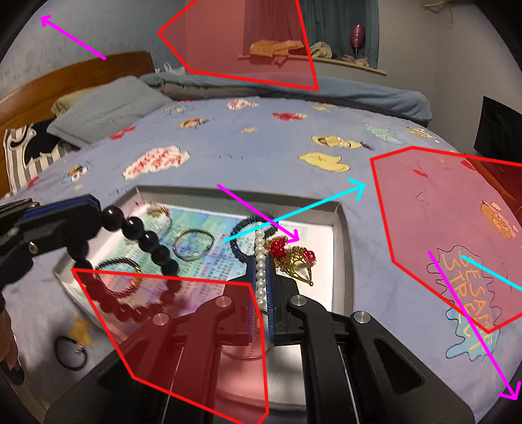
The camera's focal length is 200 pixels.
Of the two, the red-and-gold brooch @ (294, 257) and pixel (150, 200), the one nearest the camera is the red-and-gold brooch @ (294, 257).
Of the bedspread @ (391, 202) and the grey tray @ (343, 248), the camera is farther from the bedspread.
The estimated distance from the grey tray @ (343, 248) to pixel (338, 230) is 0.029 m.
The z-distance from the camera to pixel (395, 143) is 0.462 m.
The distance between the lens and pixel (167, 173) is 0.355 m.
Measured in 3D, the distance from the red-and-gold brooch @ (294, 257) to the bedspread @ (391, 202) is 0.189 m.
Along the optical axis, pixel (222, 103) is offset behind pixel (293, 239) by 0.654 m.
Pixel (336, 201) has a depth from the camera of 0.202 m.
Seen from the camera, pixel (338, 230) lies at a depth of 0.191 m.
